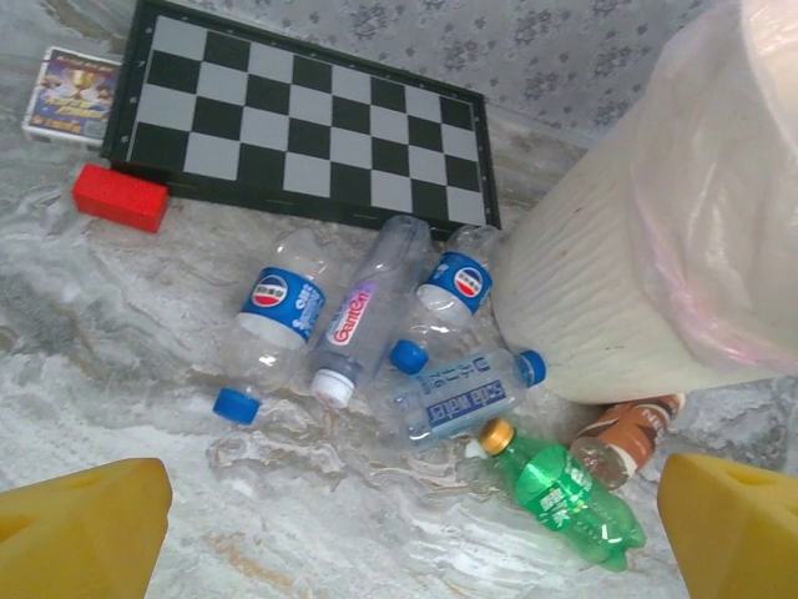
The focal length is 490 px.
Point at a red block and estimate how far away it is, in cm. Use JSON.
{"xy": [120, 197], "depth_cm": 37.4}
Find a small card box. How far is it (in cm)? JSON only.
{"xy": [72, 94], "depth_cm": 40.1}
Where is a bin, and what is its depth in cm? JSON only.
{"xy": [599, 287], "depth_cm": 36.6}
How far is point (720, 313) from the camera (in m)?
0.296
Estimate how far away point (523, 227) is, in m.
0.475
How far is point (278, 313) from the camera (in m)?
0.360
